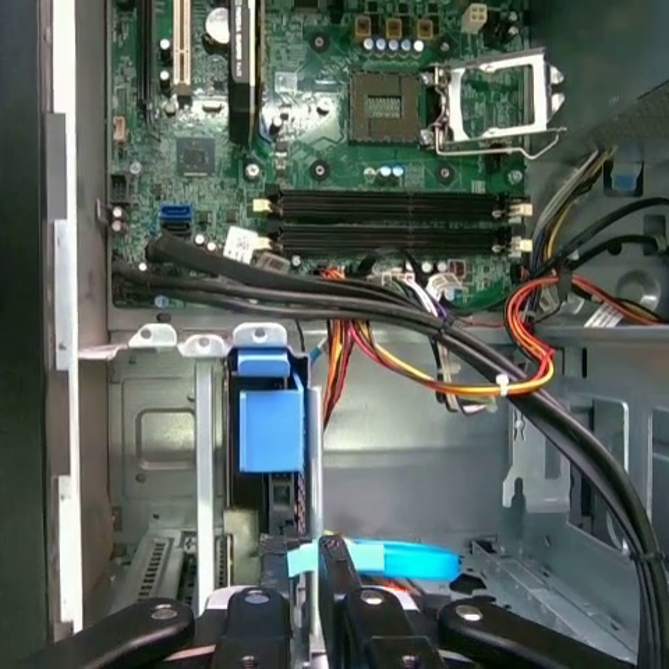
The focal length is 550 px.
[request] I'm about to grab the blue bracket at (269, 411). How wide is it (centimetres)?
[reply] 2.2 cm
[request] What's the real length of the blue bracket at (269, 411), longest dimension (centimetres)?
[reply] 4.0 cm
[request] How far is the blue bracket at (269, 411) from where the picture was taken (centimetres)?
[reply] 18.0 cm
